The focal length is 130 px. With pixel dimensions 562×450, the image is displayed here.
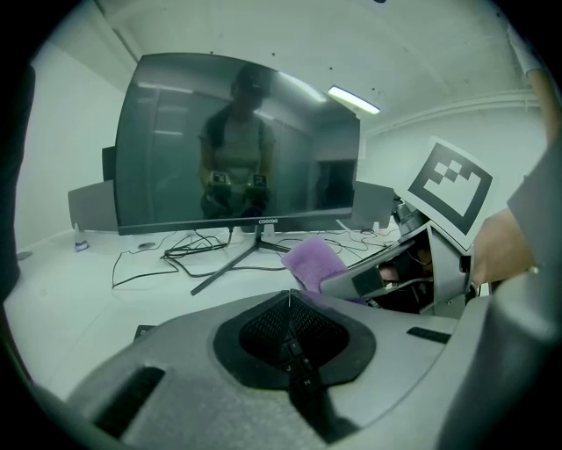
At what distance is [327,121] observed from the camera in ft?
0.955

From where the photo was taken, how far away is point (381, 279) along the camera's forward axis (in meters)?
0.086

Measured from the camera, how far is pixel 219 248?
38.0 cm

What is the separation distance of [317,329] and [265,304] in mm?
37

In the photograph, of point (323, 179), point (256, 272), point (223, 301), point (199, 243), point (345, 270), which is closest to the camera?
point (345, 270)

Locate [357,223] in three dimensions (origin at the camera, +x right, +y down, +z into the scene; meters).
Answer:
(0.357, -0.006, 0.604)

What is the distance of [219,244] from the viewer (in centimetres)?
39.5

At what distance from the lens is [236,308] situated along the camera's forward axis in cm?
7.4

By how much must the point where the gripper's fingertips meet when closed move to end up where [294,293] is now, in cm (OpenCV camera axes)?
(0.0, 0.2, -1.1)

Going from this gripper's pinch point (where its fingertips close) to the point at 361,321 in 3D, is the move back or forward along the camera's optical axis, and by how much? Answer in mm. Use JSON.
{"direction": "back", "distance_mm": 55}

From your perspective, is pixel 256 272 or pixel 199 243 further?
pixel 199 243

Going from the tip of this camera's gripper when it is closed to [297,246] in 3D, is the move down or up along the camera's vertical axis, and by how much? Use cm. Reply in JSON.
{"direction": "up", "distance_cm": 2.7}

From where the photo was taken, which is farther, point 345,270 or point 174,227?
point 174,227

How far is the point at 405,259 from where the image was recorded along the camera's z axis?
78 millimetres

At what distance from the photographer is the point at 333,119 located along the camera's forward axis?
0.297 meters

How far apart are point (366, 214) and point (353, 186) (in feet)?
0.896

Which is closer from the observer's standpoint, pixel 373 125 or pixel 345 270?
pixel 345 270

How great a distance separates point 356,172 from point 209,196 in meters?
0.430

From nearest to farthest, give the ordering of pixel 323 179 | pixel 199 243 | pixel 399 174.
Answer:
pixel 323 179 < pixel 199 243 < pixel 399 174

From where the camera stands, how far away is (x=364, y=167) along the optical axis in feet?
10.877

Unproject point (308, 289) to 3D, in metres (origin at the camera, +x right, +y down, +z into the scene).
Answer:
(0.029, 0.079, 0.152)

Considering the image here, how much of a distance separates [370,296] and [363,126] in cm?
432.1

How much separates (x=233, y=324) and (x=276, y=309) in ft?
0.114

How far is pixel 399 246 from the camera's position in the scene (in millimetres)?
81

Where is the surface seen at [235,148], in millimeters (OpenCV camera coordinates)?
(-90, -141, 215)

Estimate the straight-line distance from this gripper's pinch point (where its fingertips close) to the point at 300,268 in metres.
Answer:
0.046

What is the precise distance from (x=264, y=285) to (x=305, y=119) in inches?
14.66
